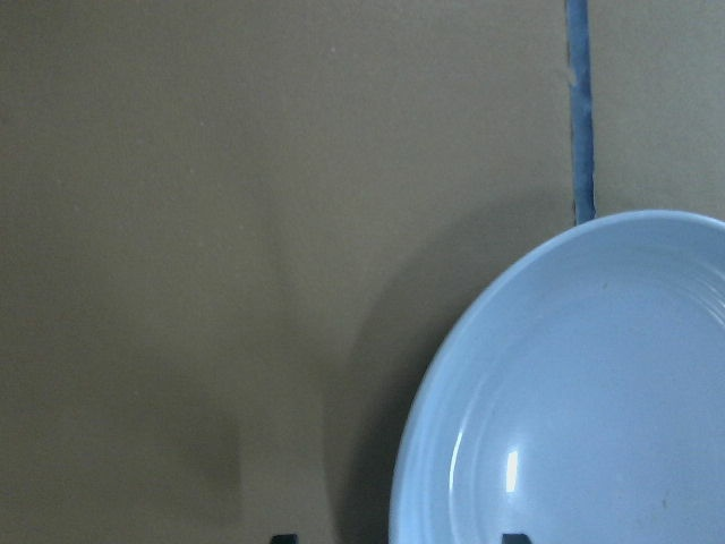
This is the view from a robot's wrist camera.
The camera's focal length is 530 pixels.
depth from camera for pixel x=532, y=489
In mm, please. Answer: 189
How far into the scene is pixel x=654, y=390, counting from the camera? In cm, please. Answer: 20.4
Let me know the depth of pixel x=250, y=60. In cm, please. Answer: 17.2
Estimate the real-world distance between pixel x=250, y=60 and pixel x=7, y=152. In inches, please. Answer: 3.1
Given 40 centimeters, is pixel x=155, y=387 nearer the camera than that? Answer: Yep.
